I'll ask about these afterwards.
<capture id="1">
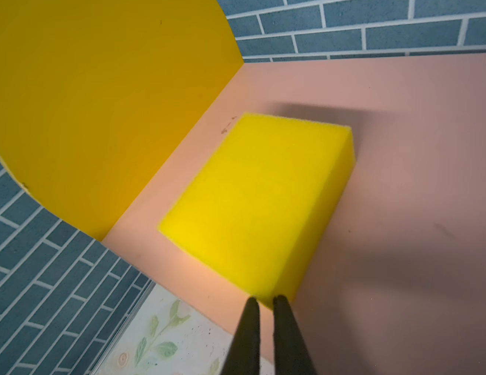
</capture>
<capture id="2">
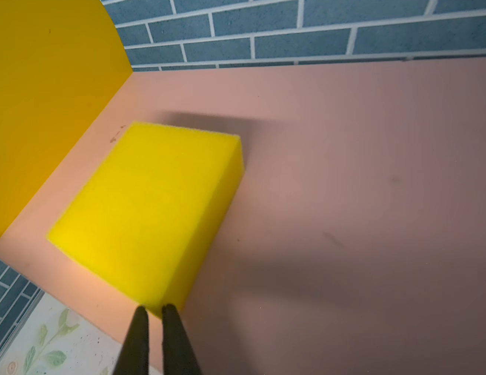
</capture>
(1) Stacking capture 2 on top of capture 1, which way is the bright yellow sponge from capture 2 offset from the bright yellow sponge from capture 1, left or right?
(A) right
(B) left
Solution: (B)
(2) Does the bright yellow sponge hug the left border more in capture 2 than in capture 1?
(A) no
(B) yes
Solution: (B)
